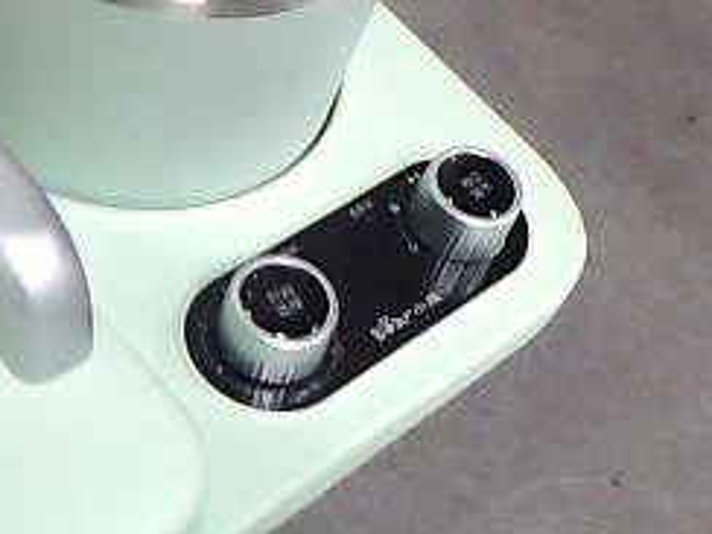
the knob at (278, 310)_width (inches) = 1.2
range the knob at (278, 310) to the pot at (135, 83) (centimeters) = 7.5
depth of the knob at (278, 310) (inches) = 14.9
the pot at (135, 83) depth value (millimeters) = 356
